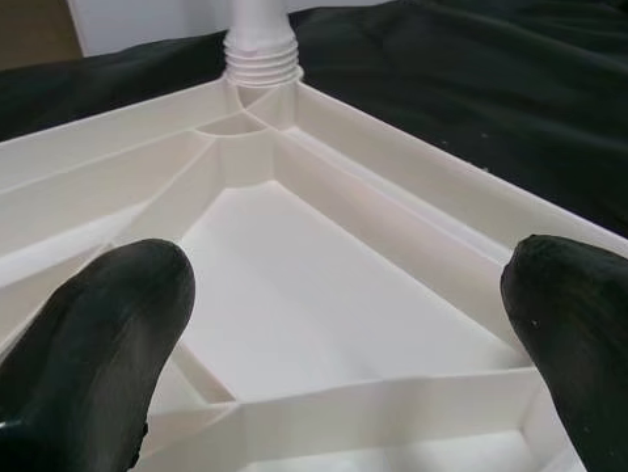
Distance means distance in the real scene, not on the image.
- the point at (379, 92) / the point at (607, 315) distance: 12.5 inches
- which nearer the point at (64, 261) vs the point at (379, 92): the point at (64, 261)
- the point at (438, 188) depth from viewpoint: 10.3 inches
- estimated depth of the point at (564, 116): 13.9 inches
- the point at (123, 164) depth estimate: 10.0 inches
- the point at (607, 315) or the point at (539, 84) in front: the point at (607, 315)
- the point at (438, 188) / the point at (64, 261) distance: 6.8 inches
